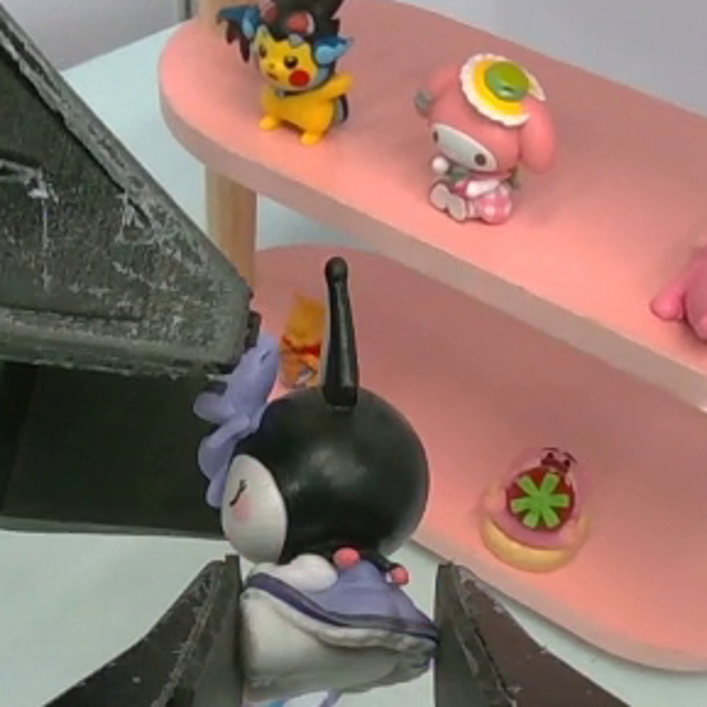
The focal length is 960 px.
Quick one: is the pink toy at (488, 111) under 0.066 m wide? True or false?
true
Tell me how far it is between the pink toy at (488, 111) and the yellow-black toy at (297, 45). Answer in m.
0.084 m
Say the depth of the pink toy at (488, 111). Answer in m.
0.343 m
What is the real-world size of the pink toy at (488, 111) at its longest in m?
0.063 m
